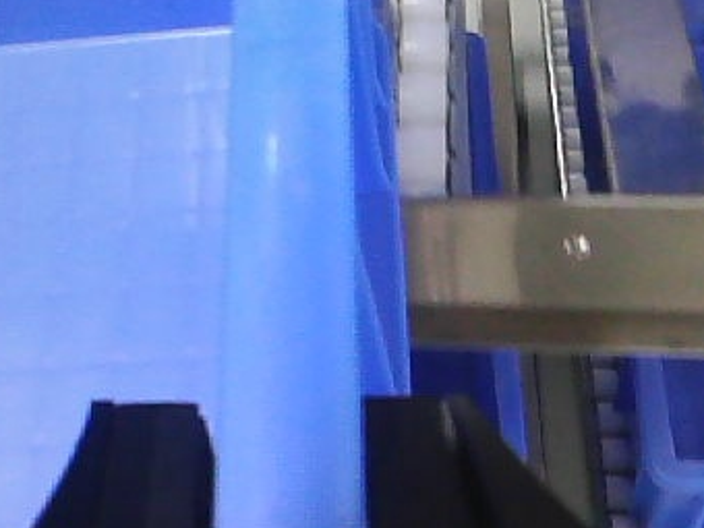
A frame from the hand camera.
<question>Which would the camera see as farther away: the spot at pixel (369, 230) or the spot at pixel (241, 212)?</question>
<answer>spot at pixel (369, 230)</answer>
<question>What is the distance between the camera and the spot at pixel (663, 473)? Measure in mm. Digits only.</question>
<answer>694</answer>
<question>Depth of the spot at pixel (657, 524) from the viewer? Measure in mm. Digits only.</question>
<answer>773</answer>
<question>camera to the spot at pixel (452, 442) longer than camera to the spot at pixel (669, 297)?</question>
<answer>No</answer>
